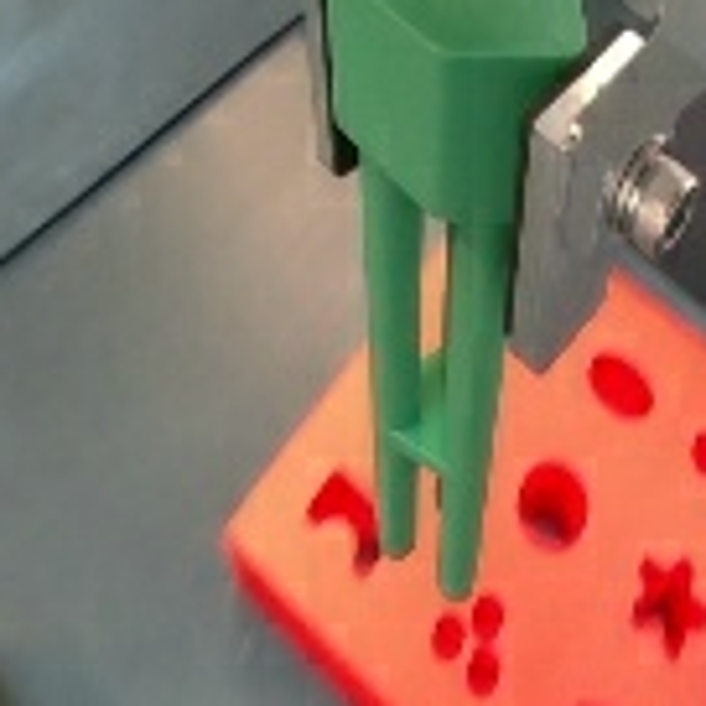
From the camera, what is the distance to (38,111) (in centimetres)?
55.5

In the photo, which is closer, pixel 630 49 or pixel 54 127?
pixel 630 49

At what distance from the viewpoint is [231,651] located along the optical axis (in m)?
0.431

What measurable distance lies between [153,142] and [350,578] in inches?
12.30

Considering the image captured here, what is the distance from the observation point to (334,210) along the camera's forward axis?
55.6cm

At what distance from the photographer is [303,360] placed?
50.6cm

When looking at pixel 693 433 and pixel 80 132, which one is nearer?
pixel 693 433

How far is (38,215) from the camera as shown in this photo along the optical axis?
21.84 inches

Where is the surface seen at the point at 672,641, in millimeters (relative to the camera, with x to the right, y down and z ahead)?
(162, 110, 397)

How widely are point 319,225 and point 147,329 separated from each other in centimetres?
12.3

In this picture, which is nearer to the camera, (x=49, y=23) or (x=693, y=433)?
(x=693, y=433)

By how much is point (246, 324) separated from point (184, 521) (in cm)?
10.5

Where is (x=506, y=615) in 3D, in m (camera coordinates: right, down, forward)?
(0.073, 0.093, 0.379)

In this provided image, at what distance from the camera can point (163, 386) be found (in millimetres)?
502

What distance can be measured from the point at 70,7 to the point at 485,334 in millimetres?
498

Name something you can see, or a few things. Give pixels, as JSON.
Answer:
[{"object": "peg", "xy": [443, 231]}]

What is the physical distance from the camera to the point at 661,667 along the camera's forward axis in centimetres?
36.4

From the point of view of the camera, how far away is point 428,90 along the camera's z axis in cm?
11.4
